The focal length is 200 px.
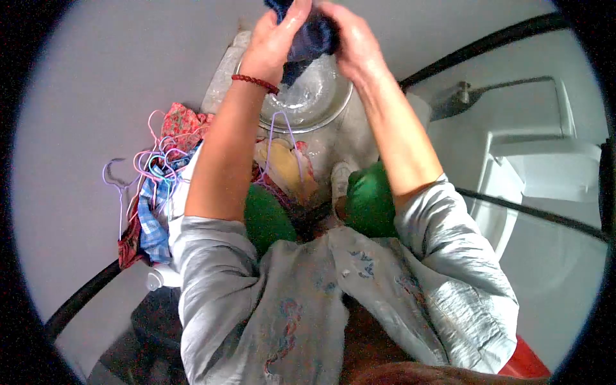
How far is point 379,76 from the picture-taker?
19.0cm

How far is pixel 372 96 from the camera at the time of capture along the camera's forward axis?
0.694 feet

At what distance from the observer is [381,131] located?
0.772 feet

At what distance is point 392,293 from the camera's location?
0.180m

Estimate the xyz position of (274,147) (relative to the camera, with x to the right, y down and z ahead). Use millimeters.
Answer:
(-131, -133, 634)

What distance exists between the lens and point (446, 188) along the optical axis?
8.59 inches

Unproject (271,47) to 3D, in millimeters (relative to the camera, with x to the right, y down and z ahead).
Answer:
(-43, -142, 161)

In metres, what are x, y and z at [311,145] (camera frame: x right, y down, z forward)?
(-0.007, -0.154, 0.707)

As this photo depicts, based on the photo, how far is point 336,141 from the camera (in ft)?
2.387

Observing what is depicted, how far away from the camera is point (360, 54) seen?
0.175 metres

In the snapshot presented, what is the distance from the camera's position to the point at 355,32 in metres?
0.158

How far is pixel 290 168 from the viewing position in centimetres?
64.3

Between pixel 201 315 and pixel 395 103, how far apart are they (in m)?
0.300
